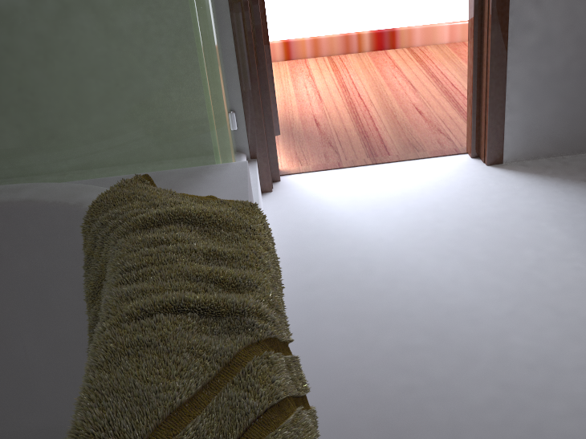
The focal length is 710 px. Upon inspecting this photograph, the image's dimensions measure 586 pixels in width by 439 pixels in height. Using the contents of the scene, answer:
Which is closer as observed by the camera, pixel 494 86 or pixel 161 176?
pixel 161 176

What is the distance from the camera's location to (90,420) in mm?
802

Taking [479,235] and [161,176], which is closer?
[161,176]

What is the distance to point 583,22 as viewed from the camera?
223 centimetres

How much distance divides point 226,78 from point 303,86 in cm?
121

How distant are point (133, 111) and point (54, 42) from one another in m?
0.20

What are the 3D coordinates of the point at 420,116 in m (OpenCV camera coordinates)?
(0.52, -0.42, 2.90)

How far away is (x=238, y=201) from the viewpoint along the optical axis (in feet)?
4.33

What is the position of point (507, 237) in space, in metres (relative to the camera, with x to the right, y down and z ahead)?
(0.62, 0.05, 2.02)

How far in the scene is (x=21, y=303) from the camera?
1.46 metres

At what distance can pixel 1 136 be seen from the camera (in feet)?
4.94

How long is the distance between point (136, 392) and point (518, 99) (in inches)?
73.7

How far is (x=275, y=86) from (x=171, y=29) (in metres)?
2.04

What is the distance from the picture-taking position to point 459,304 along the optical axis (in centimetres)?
176

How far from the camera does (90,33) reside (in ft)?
4.65

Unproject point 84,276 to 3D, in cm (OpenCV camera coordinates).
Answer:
(-37, 10, 128)

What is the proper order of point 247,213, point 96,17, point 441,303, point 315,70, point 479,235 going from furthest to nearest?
point 315,70
point 479,235
point 441,303
point 96,17
point 247,213

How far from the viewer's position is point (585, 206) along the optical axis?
6.98ft

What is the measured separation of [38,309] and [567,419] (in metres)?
1.08

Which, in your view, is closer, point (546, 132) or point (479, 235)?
point (479, 235)

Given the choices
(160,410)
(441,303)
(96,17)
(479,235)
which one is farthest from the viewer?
(479,235)

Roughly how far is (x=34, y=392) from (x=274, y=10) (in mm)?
2700

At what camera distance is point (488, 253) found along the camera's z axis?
1957 mm
